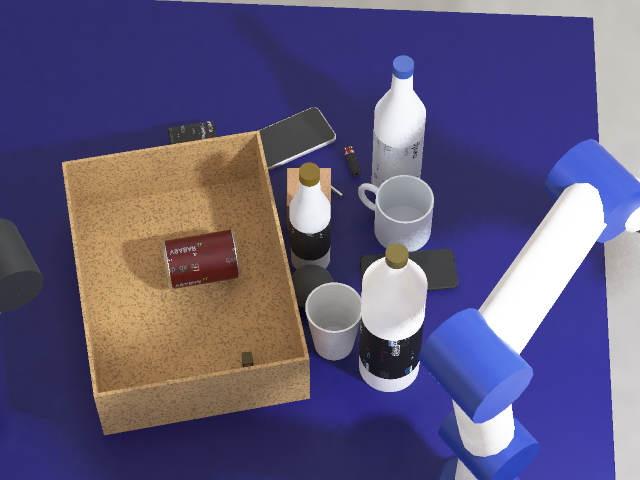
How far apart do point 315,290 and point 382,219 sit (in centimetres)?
17.9

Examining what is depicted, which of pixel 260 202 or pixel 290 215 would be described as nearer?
pixel 290 215

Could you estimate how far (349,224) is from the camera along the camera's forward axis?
2.48 metres

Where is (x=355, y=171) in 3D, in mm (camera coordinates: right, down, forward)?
(56, -108, 2522)

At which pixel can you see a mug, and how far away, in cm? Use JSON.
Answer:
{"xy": [401, 211], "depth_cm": 249.3}

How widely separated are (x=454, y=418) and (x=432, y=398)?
0.27m

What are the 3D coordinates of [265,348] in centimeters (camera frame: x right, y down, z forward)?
(-8.0, 16.0, 236.5)

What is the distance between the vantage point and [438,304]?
2.41 metres

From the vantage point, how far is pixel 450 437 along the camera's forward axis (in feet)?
6.79

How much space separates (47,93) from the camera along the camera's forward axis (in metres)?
2.62

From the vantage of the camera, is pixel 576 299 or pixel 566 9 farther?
pixel 566 9

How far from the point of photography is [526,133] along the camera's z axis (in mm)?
2577

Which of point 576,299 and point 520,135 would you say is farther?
point 520,135

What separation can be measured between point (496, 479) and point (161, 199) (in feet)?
2.48

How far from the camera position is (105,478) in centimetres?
225.8

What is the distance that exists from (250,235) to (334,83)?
325mm

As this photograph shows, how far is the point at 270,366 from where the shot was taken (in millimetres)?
2218

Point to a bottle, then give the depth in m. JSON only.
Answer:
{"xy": [310, 220], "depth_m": 2.315}

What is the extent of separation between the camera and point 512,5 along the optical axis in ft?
12.08
